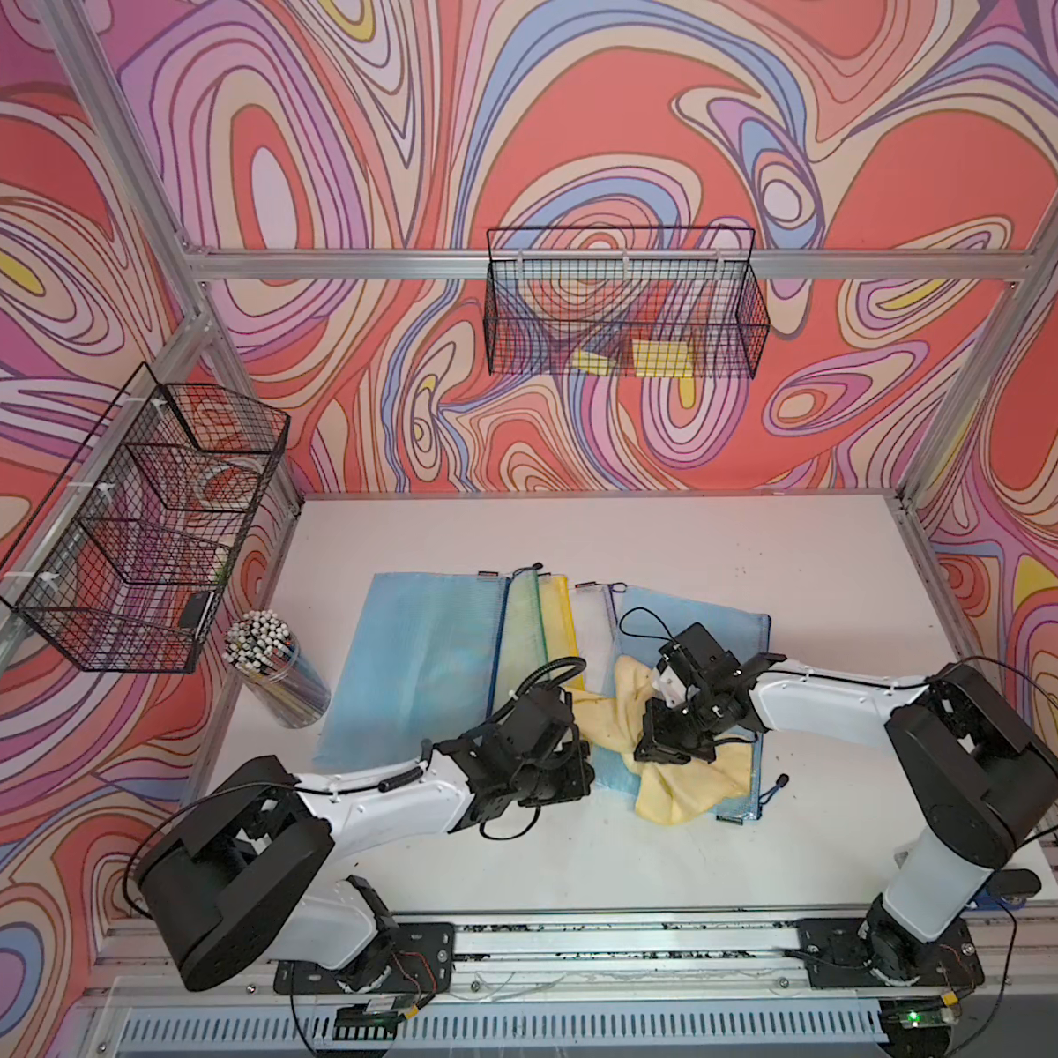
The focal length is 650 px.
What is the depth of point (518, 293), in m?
0.980
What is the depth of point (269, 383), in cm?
106.8
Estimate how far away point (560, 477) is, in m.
1.243
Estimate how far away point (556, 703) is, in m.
0.723
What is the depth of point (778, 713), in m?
0.647
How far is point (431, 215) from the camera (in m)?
0.888
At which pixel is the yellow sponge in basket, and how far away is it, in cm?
(664, 356), 93.2 cm
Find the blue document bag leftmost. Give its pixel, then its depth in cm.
(421, 656), 101.3 cm
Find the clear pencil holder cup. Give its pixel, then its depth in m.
(262, 648), 0.809 m
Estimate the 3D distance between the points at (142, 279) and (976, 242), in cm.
114.1
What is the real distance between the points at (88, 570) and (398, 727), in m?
0.431
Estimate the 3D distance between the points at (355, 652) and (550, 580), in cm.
33.3
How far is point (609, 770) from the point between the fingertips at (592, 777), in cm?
3.3
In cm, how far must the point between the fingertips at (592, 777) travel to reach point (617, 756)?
5.1
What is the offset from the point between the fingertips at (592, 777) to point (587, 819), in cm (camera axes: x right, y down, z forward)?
-0.7, 5.6, -0.1
